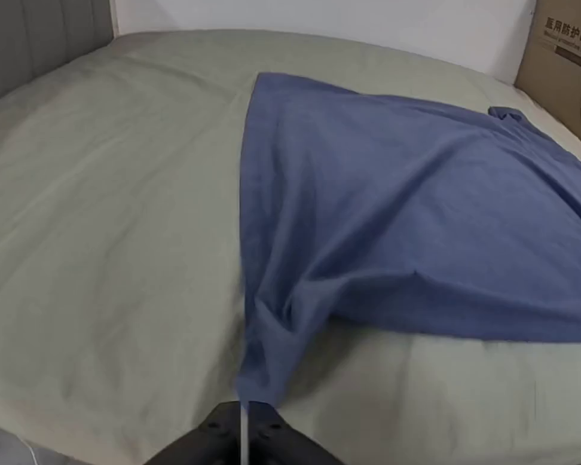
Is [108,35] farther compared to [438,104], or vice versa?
[108,35]

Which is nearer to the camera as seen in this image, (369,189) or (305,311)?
(305,311)

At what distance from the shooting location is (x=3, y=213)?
24.1 centimetres

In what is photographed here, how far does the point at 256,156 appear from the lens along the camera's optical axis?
33.9cm

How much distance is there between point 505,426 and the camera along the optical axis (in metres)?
0.16

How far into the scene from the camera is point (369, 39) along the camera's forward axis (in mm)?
1052

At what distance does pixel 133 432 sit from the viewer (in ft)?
0.44

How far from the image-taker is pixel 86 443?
0.13 metres

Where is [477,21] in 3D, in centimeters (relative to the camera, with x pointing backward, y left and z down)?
(-96.1, -68.8, -75.6)

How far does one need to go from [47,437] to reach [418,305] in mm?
234

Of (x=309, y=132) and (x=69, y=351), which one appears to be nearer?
(x=69, y=351)

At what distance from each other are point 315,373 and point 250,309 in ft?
0.18

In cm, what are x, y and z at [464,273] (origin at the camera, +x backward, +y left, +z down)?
(-24.1, -13.4, 2.9)

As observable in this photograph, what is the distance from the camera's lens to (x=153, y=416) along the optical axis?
14.3 centimetres

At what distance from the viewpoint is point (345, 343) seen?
0.631ft

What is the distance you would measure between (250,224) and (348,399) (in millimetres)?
147

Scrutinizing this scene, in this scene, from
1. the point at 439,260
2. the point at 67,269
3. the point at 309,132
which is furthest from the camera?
the point at 309,132

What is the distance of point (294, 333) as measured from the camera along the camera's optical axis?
0.18 m

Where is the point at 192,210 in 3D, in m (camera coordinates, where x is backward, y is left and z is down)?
(-0.267, 0.079, -0.018)

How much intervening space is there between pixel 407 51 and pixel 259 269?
115.9 centimetres

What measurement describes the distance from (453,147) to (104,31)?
3.584 ft

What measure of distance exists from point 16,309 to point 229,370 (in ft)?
0.50

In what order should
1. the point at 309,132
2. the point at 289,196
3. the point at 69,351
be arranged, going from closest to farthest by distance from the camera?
the point at 69,351 → the point at 289,196 → the point at 309,132
